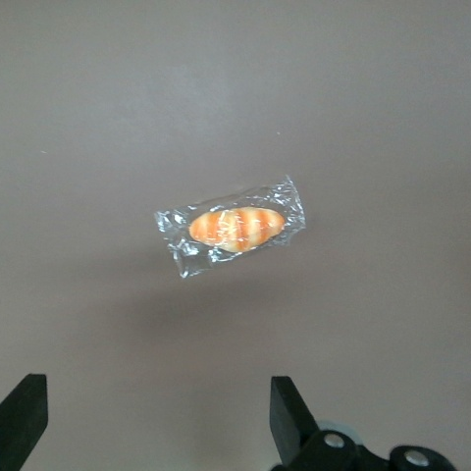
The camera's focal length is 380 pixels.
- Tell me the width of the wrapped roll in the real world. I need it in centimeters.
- 8.7 cm
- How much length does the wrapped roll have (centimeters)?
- 20.3 cm
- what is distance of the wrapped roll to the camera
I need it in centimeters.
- 53.2 cm
